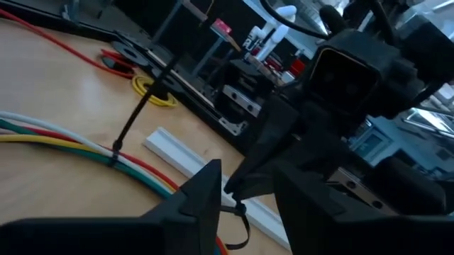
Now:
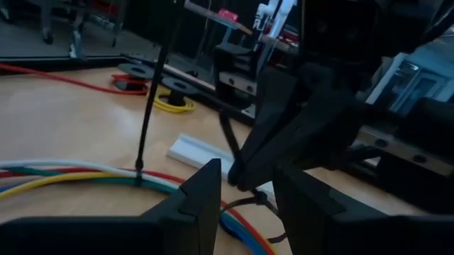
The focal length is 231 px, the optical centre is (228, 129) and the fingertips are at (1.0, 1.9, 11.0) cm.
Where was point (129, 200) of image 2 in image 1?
[98, 178]
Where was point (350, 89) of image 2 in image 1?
[337, 133]
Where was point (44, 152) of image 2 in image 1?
[19, 108]
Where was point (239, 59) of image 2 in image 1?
[247, 79]
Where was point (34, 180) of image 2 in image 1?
[6, 134]
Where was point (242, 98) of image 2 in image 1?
[238, 114]
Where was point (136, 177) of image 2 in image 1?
[112, 157]
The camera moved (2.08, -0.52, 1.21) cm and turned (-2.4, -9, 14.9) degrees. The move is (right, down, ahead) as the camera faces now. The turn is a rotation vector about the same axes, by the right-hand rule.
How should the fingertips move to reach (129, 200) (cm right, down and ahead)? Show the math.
Match in image 1: (98, 178)
Lens distortion: small
Corrected for the turn = (98, 178) rotated by (2.4, 9, -14.9) degrees = (157, 190)
Parallax in x = 157 - 129 = 28 px
Pixels from centre = 157 - 228 = -71 px
Depth = (focal length * move right - pixels from centre * move ahead) / parallax = (231 * 2.08 - (-71) * 1.21) / 28 = (480.48 - (-85.91)) / 28 = 566.39 / 28 = 20.2 cm
Right of the camera ~ -8.8 cm
Down from the camera ~ 6.3 cm
From the fingertips = (right, down, depth) - fingertips = (-8.8, 6.3, 20.2) - (1.0, 1.9, 11.0) = (-9.8, 4.4, 9.2) cm
Between the fingers? no
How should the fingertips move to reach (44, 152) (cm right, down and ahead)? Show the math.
Match in image 1: (19, 108)
Lens distortion: small
Corrected for the turn = (19, 108) rotated by (2.4, 9, -14.9) degrees = (77, 145)
Parallax in x = 77 - 44 = 33 px
Pixels from centre = 77 - 228 = -151 px
Depth = (focal length * move right - pixels from centre * move ahead) / parallax = (231 * 2.08 - (-151) * 1.21) / 33 = (480.48 - (-182.71)) / 33 = 663.19 / 33 = 20.1 cm
Right of the camera ~ -16.3 cm
Down from the camera ~ 2.0 cm
From the fingertips = (right, down, depth) - fingertips = (-16.3, 2.0, 20.1) - (1.0, 1.9, 11.0) = (-17.3, 0.1, 9.1) cm
Between the fingers? no
